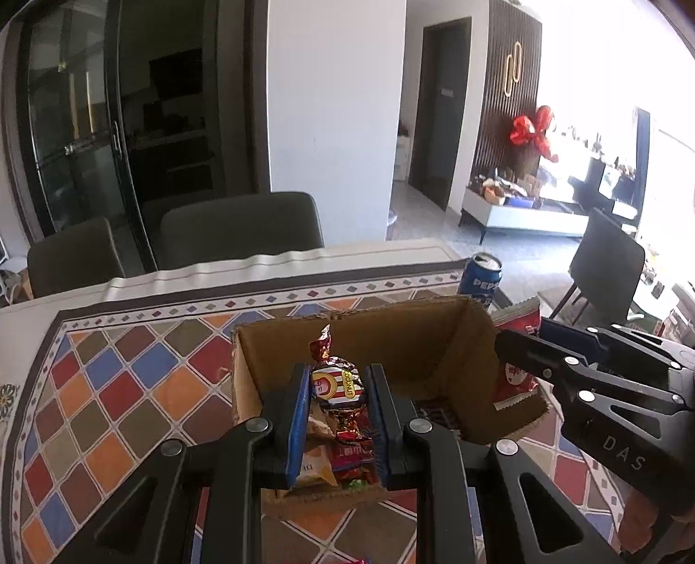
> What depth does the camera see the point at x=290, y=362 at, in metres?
0.264
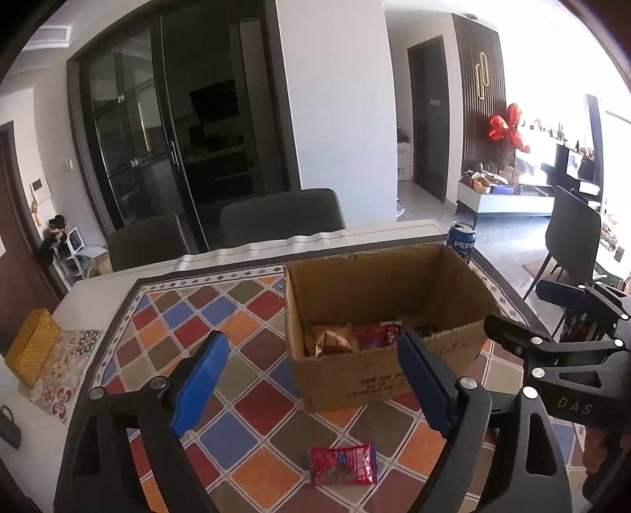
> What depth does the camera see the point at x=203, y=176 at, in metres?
1.806
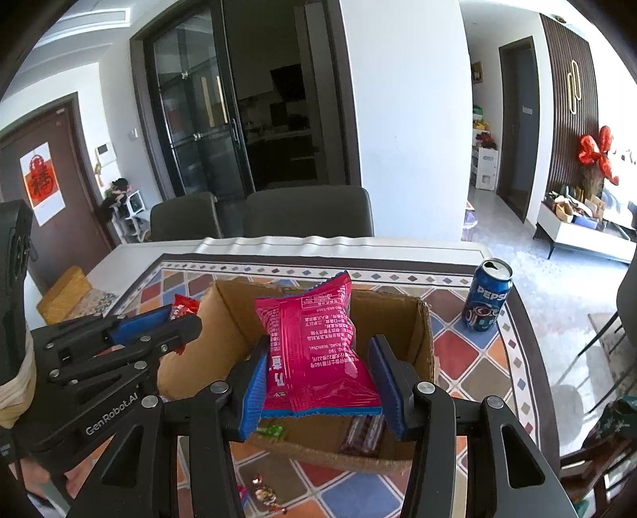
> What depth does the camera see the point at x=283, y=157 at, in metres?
3.126
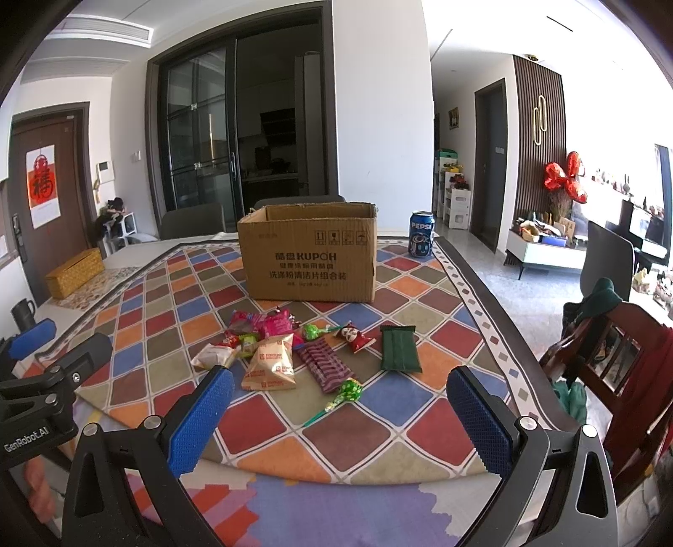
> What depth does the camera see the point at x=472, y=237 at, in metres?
3.138
